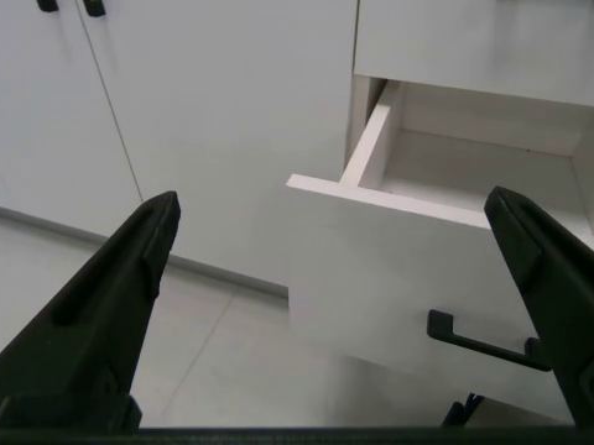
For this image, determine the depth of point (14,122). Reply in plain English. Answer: 76.1 cm.
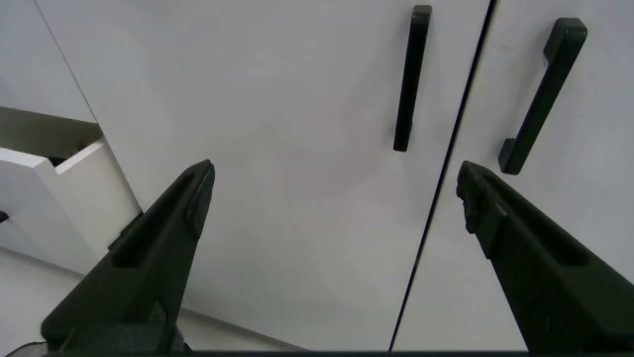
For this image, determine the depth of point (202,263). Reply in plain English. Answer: 51.0 cm.
